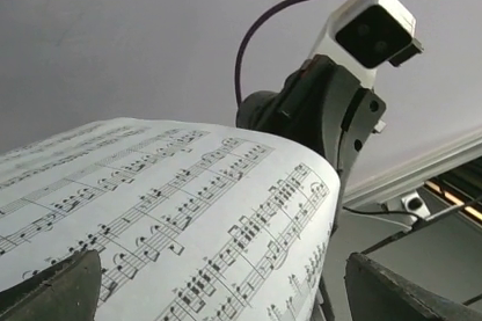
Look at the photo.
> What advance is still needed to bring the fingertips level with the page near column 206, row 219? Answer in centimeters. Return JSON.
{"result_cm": 3.8}
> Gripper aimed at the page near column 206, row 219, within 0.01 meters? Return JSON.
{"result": false}
